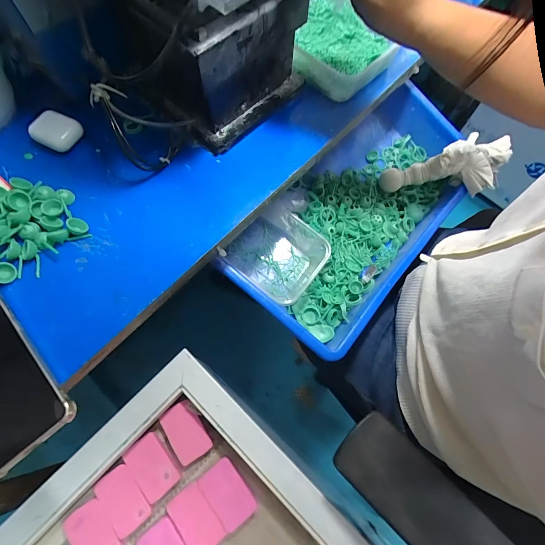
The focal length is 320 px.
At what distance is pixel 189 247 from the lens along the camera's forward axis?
333 mm

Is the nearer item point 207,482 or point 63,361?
point 63,361

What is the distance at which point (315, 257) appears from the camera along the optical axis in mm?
485

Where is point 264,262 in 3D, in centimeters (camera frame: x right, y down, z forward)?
(-1.1, -1.5, 47.1)

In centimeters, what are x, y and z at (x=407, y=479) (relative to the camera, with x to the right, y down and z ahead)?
(13.0, 19.9, 30.9)

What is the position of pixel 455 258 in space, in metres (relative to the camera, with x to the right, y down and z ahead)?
(0.192, -0.014, 0.336)

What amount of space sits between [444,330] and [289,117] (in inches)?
11.99

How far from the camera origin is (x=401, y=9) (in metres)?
0.268

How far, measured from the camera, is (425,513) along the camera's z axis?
29.9cm

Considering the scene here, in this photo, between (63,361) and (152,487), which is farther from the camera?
(152,487)

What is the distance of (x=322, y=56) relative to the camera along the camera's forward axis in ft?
1.327

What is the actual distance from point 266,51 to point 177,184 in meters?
0.167

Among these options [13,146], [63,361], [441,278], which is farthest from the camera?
[13,146]

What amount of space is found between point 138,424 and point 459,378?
367 millimetres

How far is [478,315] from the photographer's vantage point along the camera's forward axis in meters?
0.245

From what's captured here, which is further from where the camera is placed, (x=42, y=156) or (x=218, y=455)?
(x=218, y=455)

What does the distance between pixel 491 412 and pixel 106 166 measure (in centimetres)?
44.0

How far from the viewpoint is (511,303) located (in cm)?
20.6

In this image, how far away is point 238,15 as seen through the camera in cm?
27.7

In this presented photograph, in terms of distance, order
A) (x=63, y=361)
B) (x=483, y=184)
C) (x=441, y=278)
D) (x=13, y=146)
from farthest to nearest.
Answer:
(x=483, y=184) → (x=13, y=146) → (x=441, y=278) → (x=63, y=361)

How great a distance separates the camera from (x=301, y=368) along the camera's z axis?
1.017 m

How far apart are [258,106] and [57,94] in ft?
0.807

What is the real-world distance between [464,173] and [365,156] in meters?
0.157
